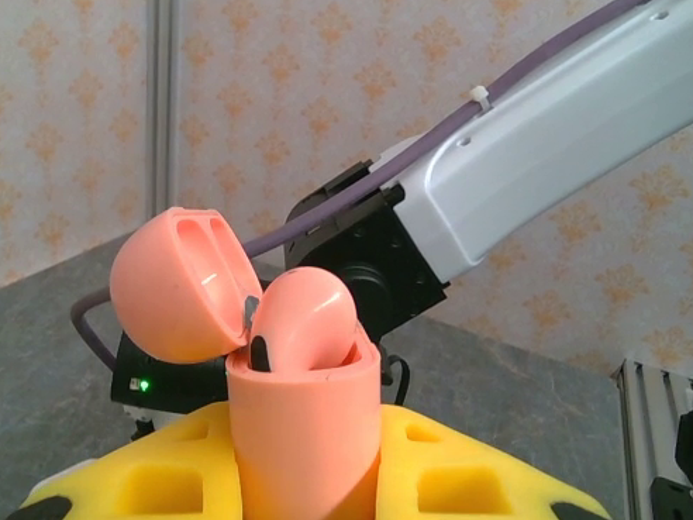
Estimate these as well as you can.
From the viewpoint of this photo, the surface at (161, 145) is 85.8 centimetres away.
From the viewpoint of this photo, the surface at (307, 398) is 6.7 centimetres away.
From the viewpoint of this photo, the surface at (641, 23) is 23.7 centimetres away.
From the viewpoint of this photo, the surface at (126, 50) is 76.3 centimetres away.
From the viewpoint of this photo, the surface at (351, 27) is 70.8 centimetres away.
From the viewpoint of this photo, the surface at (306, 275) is 7.7 centimetres away.
